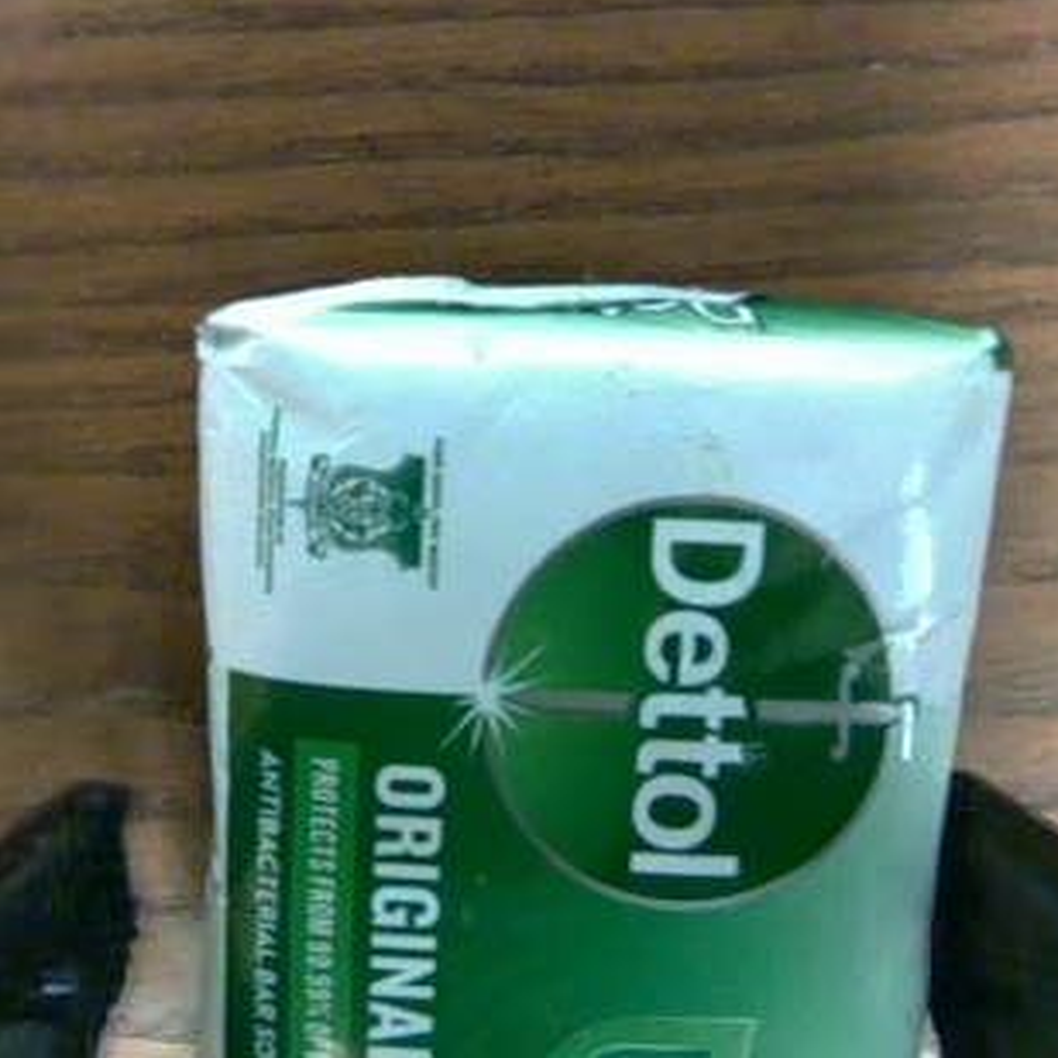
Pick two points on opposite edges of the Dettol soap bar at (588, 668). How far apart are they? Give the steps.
True size: about 5.1 cm
Edges: (211, 668), (963, 668)
Size in pixels = 963 - 211 = 752 px
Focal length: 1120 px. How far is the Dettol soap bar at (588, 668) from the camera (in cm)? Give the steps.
Distance from the camera = focal length * true size / size in pixels = 1120 * 5.1 / 752 = 7.6 cm
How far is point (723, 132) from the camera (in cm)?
9.7
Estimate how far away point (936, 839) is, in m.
0.08
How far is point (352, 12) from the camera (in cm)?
9.5
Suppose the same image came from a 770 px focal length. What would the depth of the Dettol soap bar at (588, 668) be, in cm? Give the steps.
Distance from the camera = focal length * true size / size in pixels = 770 * 5.1 / 752 = 5.2 cm
